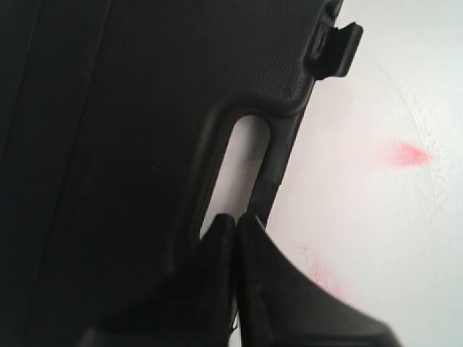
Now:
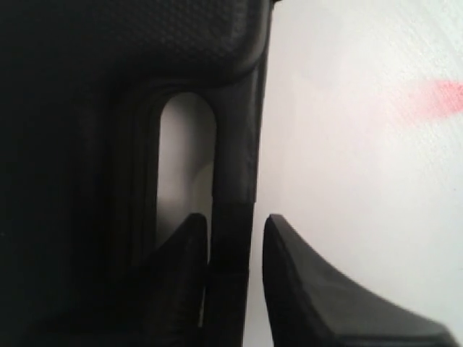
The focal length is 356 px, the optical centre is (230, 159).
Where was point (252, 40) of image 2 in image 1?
[301, 101]
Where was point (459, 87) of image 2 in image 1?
[415, 149]
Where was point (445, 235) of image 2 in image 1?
[387, 237]
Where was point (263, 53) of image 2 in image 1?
[304, 107]
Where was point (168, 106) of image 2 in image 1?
[240, 120]
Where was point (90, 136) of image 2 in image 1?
[209, 129]
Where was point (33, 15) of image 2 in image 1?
[200, 66]
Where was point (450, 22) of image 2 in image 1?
[417, 110]
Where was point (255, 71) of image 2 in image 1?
[297, 115]
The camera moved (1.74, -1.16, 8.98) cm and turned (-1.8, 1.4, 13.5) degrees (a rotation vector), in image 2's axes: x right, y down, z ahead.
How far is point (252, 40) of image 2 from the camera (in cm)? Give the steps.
In image 1: (301, 101)
Lens distortion: small
Corrected for the turn = (301, 101) rotated by (1.8, -1.4, -13.5) degrees = (276, 76)
Disparity in y = 76 - 40 = 36 px
Pixels from centre = 76 - 159 = -83 px
Depth = (focal length * move down - pixels from centre * move ahead) / disparity = (356 * (-1.16) - (-83) * 8.98) / 36 = (-412.96 - (-745.34)) / 36 = 332.38 / 36 = 9.2 cm
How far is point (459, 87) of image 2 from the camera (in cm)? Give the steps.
In image 1: (415, 149)
Lens distortion: small
Corrected for the turn = (415, 149) rotated by (1.8, -1.4, -13.5) degrees = (396, 97)
Disparity in x = 396 - 459 = -63 px
Pixels from centre = 396 - 230 = 166 px
Depth = (focal length * move right - pixels from centre * move ahead) / disparity = (356 * 1.74 - 166 * 8.98) / (-63) = (619.44 - 1490.68) / (-63) = -871.24 / (-63) = 13.8 cm
